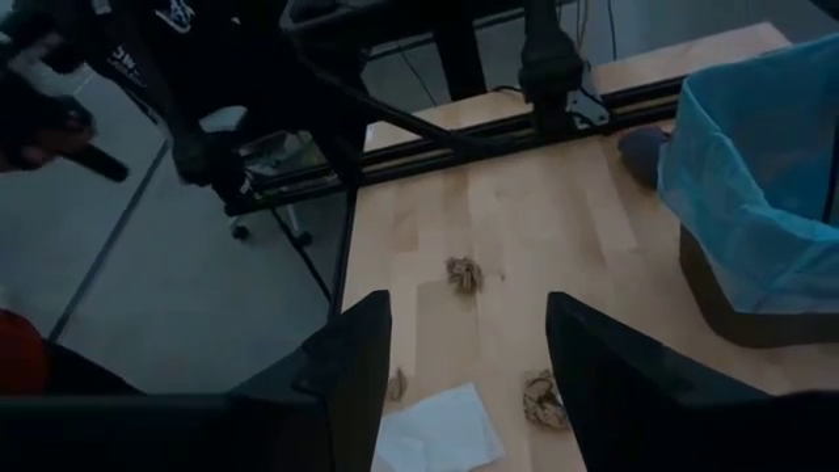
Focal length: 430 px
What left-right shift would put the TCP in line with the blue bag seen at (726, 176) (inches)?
8.4 in to the right
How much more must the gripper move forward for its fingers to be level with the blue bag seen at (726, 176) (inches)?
approximately 8.4 in
